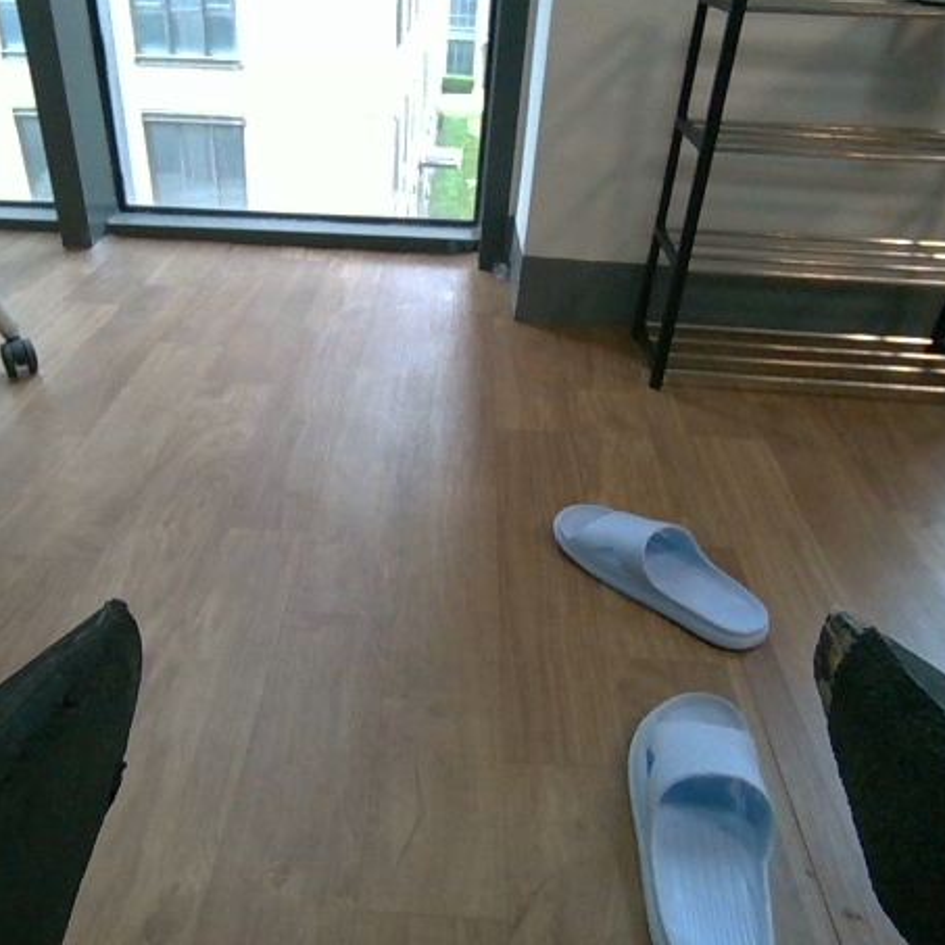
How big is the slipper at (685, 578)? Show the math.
Physical size ~ 23.0 cm
Edge pixels: (563, 509), (769, 627)
Apparent size = sqrt((769 - 563)**2 + (627 - 509)**2) = 237 px
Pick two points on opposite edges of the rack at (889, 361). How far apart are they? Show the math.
Physical size ~ 50.7 cm
Edge pixels: (829, 386), (905, 3)
Apparent size = sqrt((905 - 829)**2 + (386 - 3)**2) = 390 px
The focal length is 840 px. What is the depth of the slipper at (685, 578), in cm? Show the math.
Depth = focal length * physical size / apparent size = 840 * 23.0 / 237 = 81.5 cm
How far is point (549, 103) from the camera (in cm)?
124.6
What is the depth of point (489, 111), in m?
1.431
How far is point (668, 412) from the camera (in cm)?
114.6
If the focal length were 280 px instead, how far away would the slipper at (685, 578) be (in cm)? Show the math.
Depth = focal length * physical size / apparent size = 280 * 23.0 / 237 = 27.2 cm
